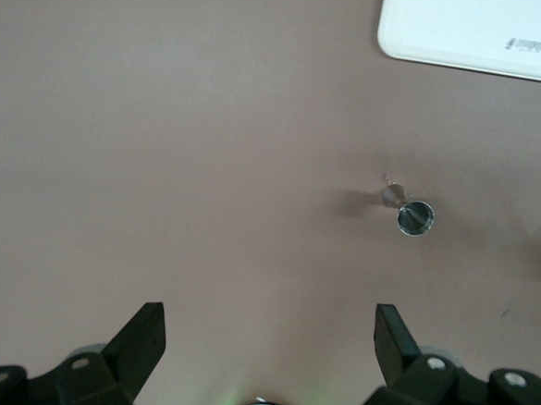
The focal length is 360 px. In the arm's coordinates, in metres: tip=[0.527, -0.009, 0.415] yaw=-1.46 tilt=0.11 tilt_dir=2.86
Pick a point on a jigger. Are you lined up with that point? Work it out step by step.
Jigger: at (415, 216)
Spot straight below the gripper: (296, 179)
Error right in the image: about 0.158 m
Error up in the image: about -0.034 m
Image right, in the arm's axes = (cos(yaw), sin(yaw)) = (cos(-1.46), sin(-1.46)) = (0.111, -0.994)
Image up, in the arm's axes = (-sin(yaw), cos(yaw)) = (0.994, 0.111)
Move = error right * image right + error up * image up = 0.158 * (0.111, -0.994) + (-0.034) * (0.994, 0.111) = (-0.016, -0.161) m
Target = tip + move = (0.527, -0.009) + (-0.016, -0.161) = (0.511, -0.170) m
Distance to move = sqrt((-0.016)^2 + (-0.161)^2) = 0.162 m
Lined up (within 0.02 m)? 0.162 >= 0.02, so no
